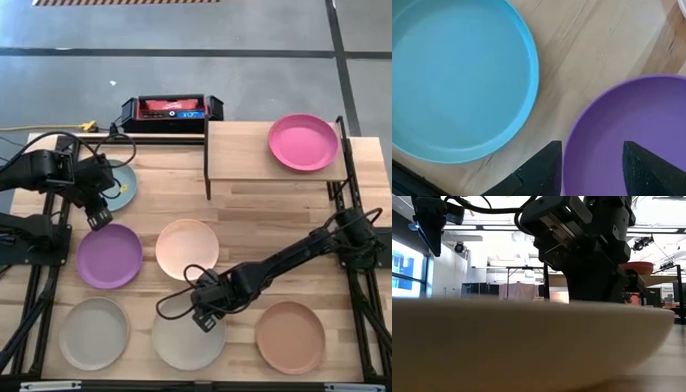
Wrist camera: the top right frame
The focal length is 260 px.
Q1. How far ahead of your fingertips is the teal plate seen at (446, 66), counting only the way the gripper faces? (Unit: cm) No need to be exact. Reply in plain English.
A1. Along the tool axis, the teal plate seen at (446, 66) sits beyond the tool tip by 17 cm.

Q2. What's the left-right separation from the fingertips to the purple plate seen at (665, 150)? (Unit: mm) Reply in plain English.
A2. Seen from the wrist camera, the purple plate seen at (665, 150) is offset from the fingertips by 91 mm right.

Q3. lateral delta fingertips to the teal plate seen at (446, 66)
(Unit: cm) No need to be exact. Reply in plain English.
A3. The side offset from the fingertips to the teal plate seen at (446, 66) works out to 14 cm left.

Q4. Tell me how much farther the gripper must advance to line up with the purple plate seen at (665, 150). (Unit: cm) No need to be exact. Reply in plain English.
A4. Depth-wise, along the approach, the purple plate seen at (665, 150) lies in front of the fingers by 15 cm.

